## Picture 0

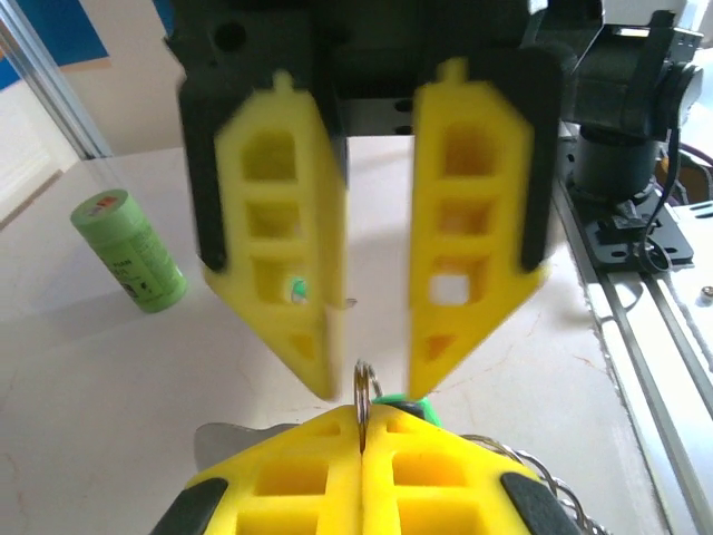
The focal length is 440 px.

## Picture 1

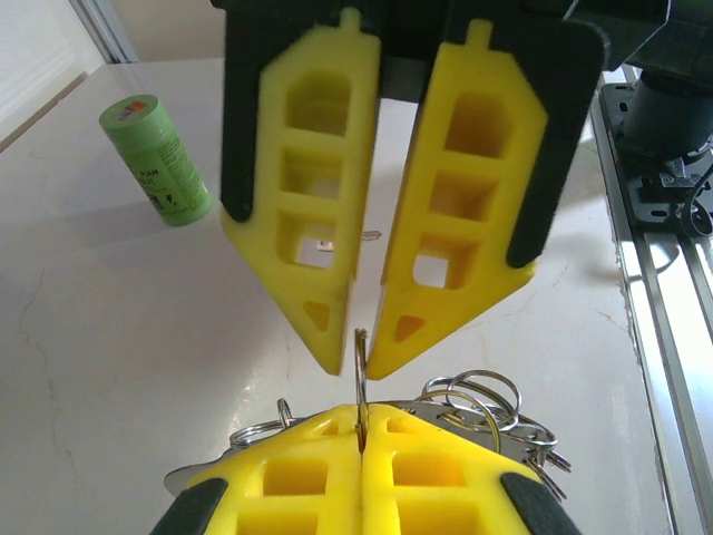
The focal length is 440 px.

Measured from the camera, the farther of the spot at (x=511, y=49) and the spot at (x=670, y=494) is the spot at (x=670, y=494).
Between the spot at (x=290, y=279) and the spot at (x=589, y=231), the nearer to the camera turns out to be the spot at (x=290, y=279).
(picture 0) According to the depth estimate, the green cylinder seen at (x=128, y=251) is 363 mm from the camera.
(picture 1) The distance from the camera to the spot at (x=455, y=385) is 266 mm.
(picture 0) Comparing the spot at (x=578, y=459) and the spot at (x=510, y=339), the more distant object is the spot at (x=510, y=339).
